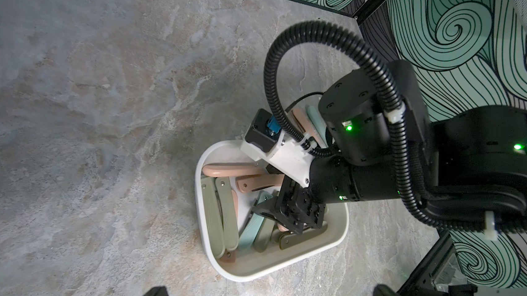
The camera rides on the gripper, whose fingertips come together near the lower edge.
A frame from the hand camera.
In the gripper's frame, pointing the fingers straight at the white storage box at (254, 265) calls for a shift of 18 mm left and 140 mm down.
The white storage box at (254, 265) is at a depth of 283 mm.
